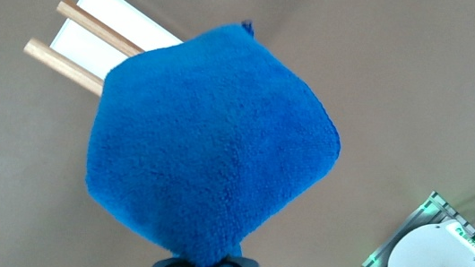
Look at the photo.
Let me know the depth of the blue towel. (Unit: millimetres)
I'd say 145 mm.
Can you estimate how wide the blue towel actually is? (Unit: millimetres)
Looks like 106 mm.
